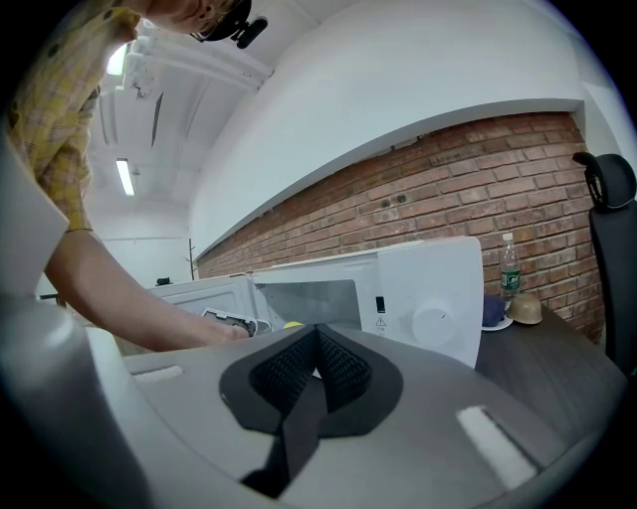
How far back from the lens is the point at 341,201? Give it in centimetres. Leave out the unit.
72.9
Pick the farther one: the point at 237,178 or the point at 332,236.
point at 237,178
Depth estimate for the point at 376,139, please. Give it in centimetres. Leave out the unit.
48.1
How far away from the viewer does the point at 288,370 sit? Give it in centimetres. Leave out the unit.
7.3
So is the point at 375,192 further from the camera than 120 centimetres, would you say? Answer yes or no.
No
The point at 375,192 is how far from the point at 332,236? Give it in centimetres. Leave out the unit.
30.1
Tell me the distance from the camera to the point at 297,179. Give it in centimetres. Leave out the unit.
73.3
